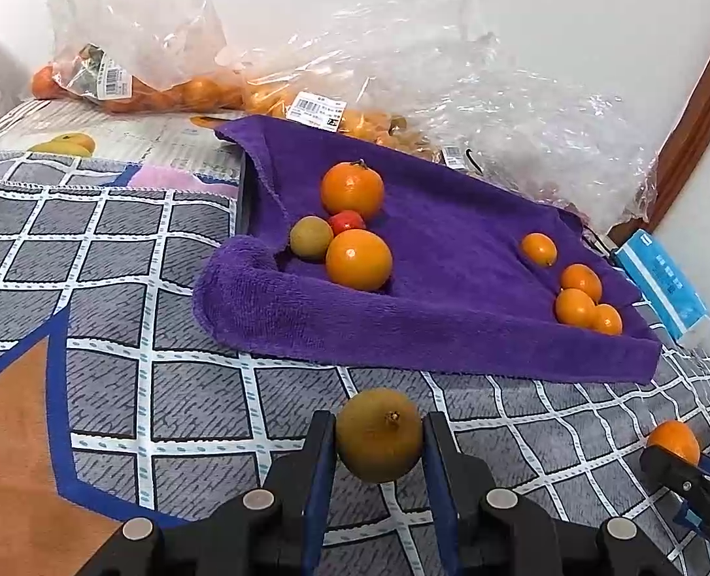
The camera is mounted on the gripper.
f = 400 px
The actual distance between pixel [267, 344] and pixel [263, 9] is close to 41.8 centimetres.
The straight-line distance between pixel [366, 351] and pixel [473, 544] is 11.1 centimetres.
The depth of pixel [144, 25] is 23.6 centimetres.
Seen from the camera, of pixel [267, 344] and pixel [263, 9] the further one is pixel [263, 9].
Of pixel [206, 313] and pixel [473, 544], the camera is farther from pixel [206, 313].
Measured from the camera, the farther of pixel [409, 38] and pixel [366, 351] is pixel [409, 38].
